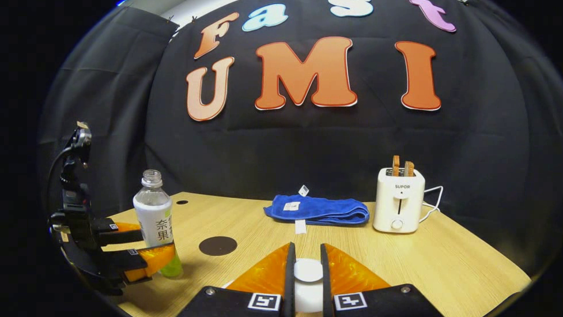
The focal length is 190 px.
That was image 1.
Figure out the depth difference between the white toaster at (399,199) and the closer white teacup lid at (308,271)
Subtracting the depth of the white teacup lid at (308,271) from that of the white toaster at (399,199) gives 22.2 centimeters.
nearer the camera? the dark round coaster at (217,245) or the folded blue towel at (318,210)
The nearer to the camera, of the dark round coaster at (217,245) and the folded blue towel at (318,210), is the dark round coaster.
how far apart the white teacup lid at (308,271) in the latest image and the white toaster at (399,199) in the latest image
Going straight from the white teacup lid at (308,271) in the latest image to the white toaster at (399,199) in the latest image covers 32.1 centimeters.
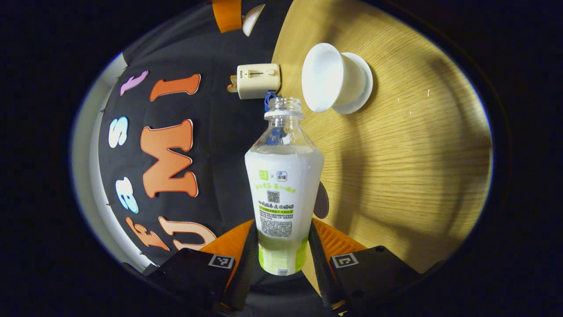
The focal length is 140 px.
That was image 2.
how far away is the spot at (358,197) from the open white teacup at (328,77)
Measured point to point, the open white teacup at (328,77) and the spot at (358,197) are 16.0 centimeters apart.
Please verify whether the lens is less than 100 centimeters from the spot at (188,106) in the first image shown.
yes
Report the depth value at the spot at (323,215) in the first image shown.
The scene depth at the spot at (323,215) in the first image shown is 46.3 centimeters.
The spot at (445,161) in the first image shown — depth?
The distance from the camera to the spot at (445,161) in the first image shown is 40.9 centimeters.
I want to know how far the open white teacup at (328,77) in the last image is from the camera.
Looking through the camera, the open white teacup at (328,77) in the last image is about 10.7 centimeters away.
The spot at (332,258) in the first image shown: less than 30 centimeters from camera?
yes
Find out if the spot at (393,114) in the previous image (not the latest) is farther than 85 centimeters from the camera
no
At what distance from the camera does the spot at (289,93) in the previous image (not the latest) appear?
By my estimate, the spot at (289,93) in the previous image (not the latest) is 57.9 centimeters from the camera.
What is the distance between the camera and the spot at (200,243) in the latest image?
Relative to the camera, the spot at (200,243) in the latest image sits at a depth of 46.5 centimeters.
